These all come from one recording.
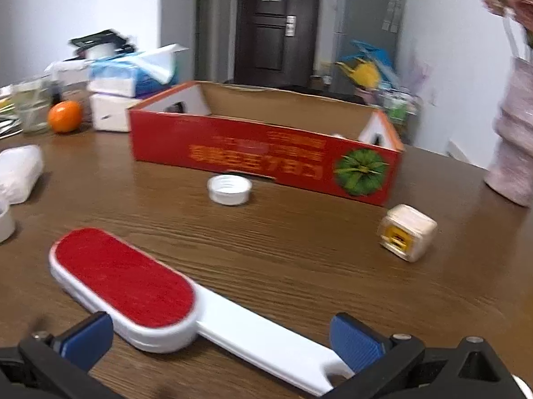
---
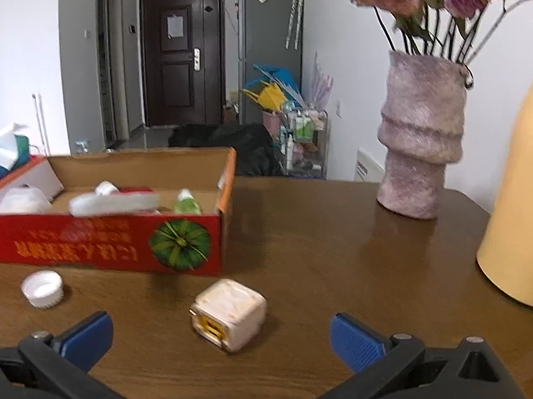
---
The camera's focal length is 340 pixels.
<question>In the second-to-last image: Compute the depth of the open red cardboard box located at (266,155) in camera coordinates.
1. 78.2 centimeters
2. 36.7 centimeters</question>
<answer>2</answer>
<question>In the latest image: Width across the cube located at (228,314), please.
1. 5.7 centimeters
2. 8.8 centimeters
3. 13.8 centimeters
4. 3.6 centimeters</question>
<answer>1</answer>
